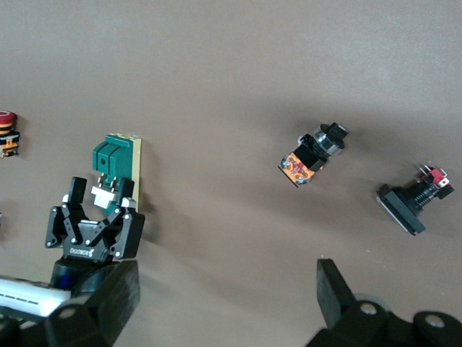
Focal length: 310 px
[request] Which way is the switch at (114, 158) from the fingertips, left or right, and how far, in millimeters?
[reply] Looks like 162 mm to the left.
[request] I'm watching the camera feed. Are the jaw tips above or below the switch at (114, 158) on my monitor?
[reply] The jaw tips appear below the switch at (114, 158) in the picture.
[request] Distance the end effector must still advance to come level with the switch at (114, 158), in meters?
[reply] Roughly 0.241 m.
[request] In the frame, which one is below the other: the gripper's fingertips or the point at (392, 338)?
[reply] The point at (392, 338) appears below the gripper's fingertips in the frame.
